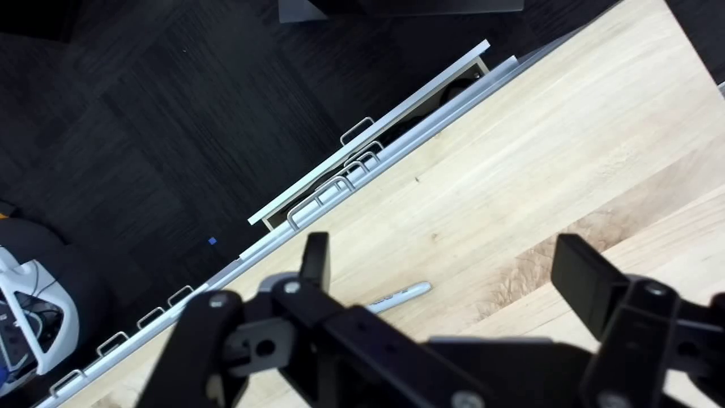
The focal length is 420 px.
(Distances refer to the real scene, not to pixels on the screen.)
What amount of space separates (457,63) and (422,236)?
2.138 feet

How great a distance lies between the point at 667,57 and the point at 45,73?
178.8cm

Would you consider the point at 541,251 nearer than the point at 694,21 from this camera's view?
Yes

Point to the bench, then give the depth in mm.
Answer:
(464,215), 433 mm

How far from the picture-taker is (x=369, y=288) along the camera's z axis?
468 millimetres

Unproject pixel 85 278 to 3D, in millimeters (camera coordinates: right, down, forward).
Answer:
(-1029, 269, 1534)

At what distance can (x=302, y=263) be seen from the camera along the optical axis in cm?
13.2

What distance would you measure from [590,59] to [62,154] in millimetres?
1740

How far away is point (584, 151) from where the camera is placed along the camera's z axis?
0.400 metres

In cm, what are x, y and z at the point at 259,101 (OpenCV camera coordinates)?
(-34.4, -33.9, 135.0)

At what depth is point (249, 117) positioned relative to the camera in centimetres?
136.9

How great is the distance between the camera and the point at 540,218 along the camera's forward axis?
42.2 centimetres

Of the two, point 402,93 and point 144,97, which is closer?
point 402,93

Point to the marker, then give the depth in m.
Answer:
[399, 297], 0.455 m

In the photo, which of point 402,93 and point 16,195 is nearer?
point 402,93

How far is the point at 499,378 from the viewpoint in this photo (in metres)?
0.085

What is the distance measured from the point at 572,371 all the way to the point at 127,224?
1.723 meters

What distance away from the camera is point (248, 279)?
48.9cm

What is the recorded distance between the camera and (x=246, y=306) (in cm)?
11.3
